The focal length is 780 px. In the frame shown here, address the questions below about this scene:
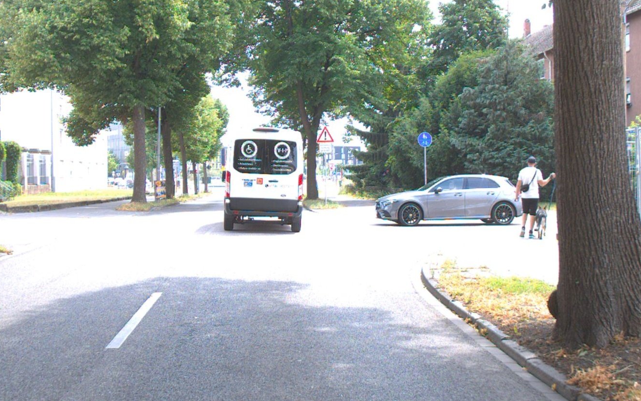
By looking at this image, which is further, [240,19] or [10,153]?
[10,153]

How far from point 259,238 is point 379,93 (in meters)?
25.5

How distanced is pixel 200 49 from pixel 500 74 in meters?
14.1

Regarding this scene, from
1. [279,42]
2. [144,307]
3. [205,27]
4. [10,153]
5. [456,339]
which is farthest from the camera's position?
[10,153]

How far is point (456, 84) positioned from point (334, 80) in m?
6.00

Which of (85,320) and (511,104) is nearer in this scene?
(85,320)

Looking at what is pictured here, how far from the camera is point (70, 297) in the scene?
30.6 feet

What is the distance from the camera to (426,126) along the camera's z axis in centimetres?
3701

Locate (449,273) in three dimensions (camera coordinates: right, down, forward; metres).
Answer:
(1.80, 0.97, 11.06)

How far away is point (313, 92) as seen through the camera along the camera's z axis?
44.5 meters

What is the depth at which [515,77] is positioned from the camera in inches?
1372

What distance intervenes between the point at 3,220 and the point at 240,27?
17.4m

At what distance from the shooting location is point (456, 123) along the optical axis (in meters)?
36.5

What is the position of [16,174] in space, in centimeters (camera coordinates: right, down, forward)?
(-2216, -182, 5552)

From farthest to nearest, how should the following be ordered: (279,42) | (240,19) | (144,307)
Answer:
(279,42)
(240,19)
(144,307)

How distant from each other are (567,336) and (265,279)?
5225 millimetres

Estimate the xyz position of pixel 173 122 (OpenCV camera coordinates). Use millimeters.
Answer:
(-9135, -4594, 47751)

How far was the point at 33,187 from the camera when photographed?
60.0 meters

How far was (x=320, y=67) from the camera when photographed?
40419 millimetres

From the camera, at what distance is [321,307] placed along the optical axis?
8976 millimetres

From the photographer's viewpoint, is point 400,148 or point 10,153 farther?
point 10,153

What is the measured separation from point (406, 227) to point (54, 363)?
16207 mm

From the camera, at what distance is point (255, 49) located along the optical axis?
148 feet
